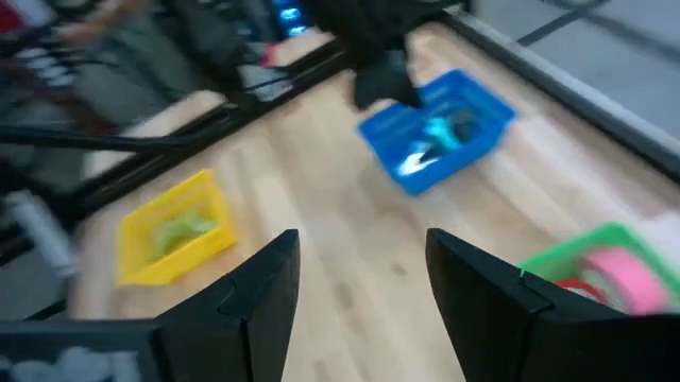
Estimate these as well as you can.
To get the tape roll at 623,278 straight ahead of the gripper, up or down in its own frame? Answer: down
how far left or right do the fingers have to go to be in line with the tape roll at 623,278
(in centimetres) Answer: right by 21 cm
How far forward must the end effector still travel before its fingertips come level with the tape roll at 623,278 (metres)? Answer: 0.12 m
